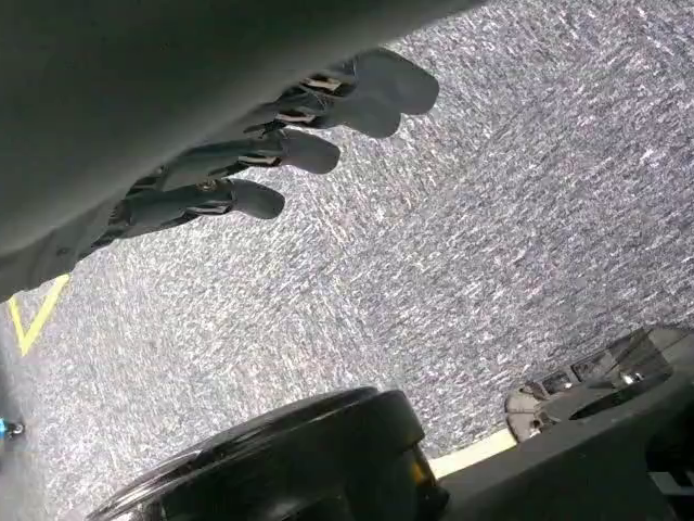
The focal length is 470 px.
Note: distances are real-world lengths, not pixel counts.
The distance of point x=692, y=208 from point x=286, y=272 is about 0.436 m.
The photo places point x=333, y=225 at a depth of 0.572 m.
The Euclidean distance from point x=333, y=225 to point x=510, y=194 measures 0.212 m.
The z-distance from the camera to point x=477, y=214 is 0.470 m.
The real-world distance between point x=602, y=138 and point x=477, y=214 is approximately 0.125 m.
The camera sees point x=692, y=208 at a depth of 0.378 m.
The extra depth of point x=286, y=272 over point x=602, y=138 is 0.215 m.
